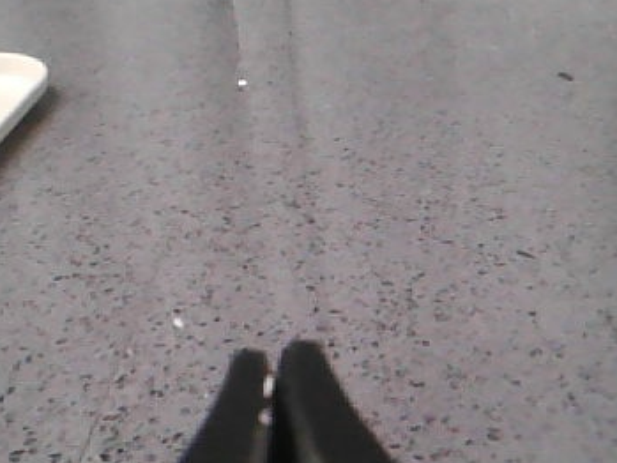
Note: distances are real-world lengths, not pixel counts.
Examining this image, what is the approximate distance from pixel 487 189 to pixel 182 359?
0.476 feet

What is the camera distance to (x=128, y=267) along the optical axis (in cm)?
29.0

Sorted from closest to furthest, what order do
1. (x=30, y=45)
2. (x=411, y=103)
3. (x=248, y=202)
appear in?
(x=248, y=202) → (x=411, y=103) → (x=30, y=45)

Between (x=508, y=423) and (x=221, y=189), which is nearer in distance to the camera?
(x=508, y=423)

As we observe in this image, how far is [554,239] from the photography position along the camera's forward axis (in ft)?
1.00

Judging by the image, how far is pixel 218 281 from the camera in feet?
0.93

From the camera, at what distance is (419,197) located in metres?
0.33

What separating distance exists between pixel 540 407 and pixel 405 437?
3.7cm

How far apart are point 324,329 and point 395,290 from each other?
0.03 m

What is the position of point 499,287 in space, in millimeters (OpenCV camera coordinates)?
(60, 17, 279)

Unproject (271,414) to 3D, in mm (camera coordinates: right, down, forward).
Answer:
(-4, 19, 95)

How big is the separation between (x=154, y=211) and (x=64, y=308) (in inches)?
2.52

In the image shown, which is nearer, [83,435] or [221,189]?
[83,435]

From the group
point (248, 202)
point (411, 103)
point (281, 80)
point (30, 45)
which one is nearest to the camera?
point (248, 202)

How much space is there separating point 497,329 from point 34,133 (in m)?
0.23

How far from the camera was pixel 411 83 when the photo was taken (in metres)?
0.43

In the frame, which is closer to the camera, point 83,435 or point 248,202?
point 83,435

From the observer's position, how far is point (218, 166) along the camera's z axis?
355 millimetres

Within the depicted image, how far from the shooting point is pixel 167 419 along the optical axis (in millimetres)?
229

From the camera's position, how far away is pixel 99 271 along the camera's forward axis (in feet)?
0.95

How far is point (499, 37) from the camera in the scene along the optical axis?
0.49m

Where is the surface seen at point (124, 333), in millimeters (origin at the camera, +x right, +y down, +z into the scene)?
(-55, 30, 260)

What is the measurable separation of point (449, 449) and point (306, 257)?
9.4 centimetres
